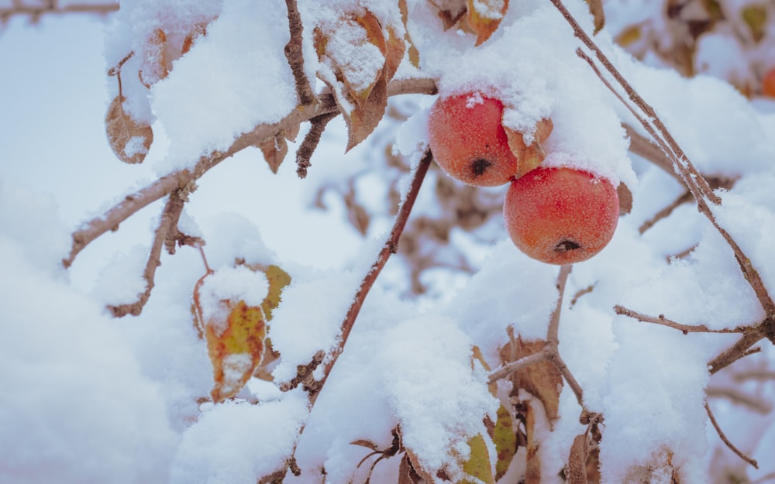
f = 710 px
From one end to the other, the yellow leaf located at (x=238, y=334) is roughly 7.7 cm.
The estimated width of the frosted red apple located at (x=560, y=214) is 5.8 cm.
